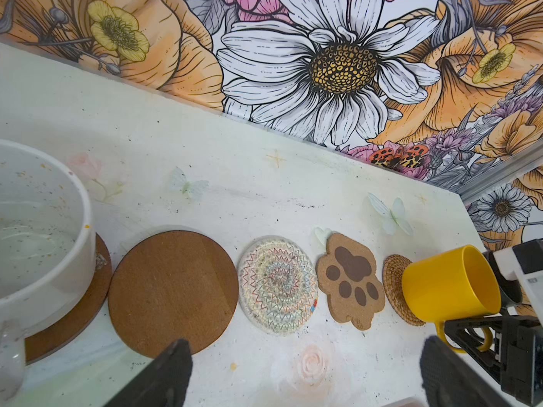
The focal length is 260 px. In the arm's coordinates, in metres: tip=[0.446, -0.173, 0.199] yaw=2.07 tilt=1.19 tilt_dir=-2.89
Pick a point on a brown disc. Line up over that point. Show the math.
Brown disc: pixel (174, 279)
Spot straight below the gripper: (192, 393)
Error right in the image ≈ -0.039 m
Error up in the image ≈ 0.081 m
Image right, in the arm's axes = (cos(yaw), sin(yaw)) = (cos(2.07), sin(2.07)) = (-0.479, 0.878)
Image up, in the arm's axes = (-sin(yaw), cos(yaw)) = (-0.878, -0.479)
Move = error right × image right + error up × image up = -0.039 × (-0.479, 0.878) + 0.081 × (-0.878, -0.479) = (-0.052, -0.073) m
Target = tip + move = (0.446, -0.173) + (-0.052, -0.073) = (0.394, -0.246) m
Distance to move = √((-0.052)² + (-0.073)²) = 0.090 m
Lined up before the move (within 0.02 m)? 0.090 ≥ 0.02, so no
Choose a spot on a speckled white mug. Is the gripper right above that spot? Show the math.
Speckled white mug: pixel (20, 228)
Spot straight below the gripper: (192, 393)
Error right in the image ≈ -0.152 m
Error up in the image ≈ 0.092 m
Image right, in the arm's axes = (cos(yaw), sin(yaw)) = (cos(2.07), sin(2.07)) = (-0.479, 0.878)
Image up, in the arm's axes = (-sin(yaw), cos(yaw)) = (-0.878, -0.479)
Move = error right × image right + error up × image up = -0.152 × (-0.479, 0.878) + 0.092 × (-0.878, -0.479) = (-0.008, -0.178) m
Target = tip + move = (0.446, -0.173) + (-0.008, -0.178) = (0.438, -0.351) m
Distance to move = √((-0.008)² + (-0.178)²) = 0.178 m
Lined up (within 0.02 m)? 0.178 ≥ 0.02, so no
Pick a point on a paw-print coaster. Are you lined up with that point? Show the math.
Paw-print coaster: pixel (349, 283)
Spot straight below the gripper: (192, 393)
Error right in the image ≈ 0.176 m
Error up in the image ≈ 0.123 m
Image right, in the arm's axes = (cos(yaw), sin(yaw)) = (cos(2.07), sin(2.07)) = (-0.479, 0.878)
Image up, in the arm's axes = (-sin(yaw), cos(yaw)) = (-0.878, -0.479)
Move = error right × image right + error up × image up = 0.176 × (-0.479, 0.878) + 0.123 × (-0.878, -0.479) = (-0.192, 0.096) m
Target = tip + move = (0.446, -0.173) + (-0.192, 0.096) = (0.254, -0.077) m
Distance to move = √((-0.192)² + 0.096²) = 0.215 m
Lined up (within 0.02 m)? 0.215 ≥ 0.02, so no
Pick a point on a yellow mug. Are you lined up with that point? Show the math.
Yellow mug: pixel (449, 284)
Spot straight below the gripper: (192, 393)
Error right in the image ≈ 0.268 m
Error up in the image ≈ 0.108 m
Image right, in the arm's axes = (cos(yaw), sin(yaw)) = (cos(2.07), sin(2.07)) = (-0.479, 0.878)
Image up, in the arm's axes = (-sin(yaw), cos(yaw)) = (-0.878, -0.479)
Move = error right × image right + error up × image up = 0.268 × (-0.479, 0.878) + 0.108 × (-0.878, -0.479) = (-0.223, 0.184) m
Target = tip + move = (0.446, -0.173) + (-0.223, 0.184) = (0.223, 0.011) m
Distance to move = √((-0.223)² + 0.184²) = 0.289 m
Lined up (within 0.02 m)? 0.289 ≥ 0.02, so no
